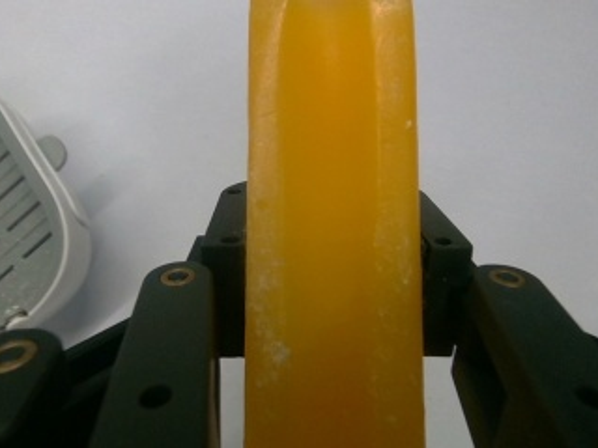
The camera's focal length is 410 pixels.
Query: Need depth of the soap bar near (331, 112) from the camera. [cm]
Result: Around 7.5 cm
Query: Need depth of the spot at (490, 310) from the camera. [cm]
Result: Around 6.8 cm
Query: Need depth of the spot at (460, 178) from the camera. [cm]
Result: Around 23.9 cm
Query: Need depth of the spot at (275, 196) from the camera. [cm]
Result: Around 7.5 cm
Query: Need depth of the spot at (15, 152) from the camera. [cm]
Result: Around 19.1 cm
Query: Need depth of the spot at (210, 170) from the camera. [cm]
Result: Around 23.6 cm
